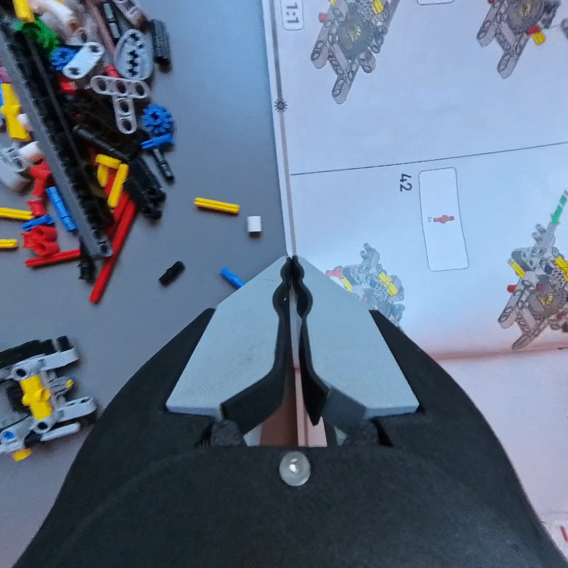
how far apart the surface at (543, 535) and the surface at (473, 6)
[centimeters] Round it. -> That's roughly 20 cm.
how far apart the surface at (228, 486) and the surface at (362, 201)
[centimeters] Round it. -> That's roughly 14 cm.
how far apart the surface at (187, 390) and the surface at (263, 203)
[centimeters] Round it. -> That's roughly 11 cm.
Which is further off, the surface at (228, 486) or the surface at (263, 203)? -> The surface at (263, 203) is the more distant one.
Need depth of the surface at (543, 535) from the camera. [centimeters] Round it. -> Approximately 4 cm.
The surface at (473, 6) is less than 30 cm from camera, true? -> Yes
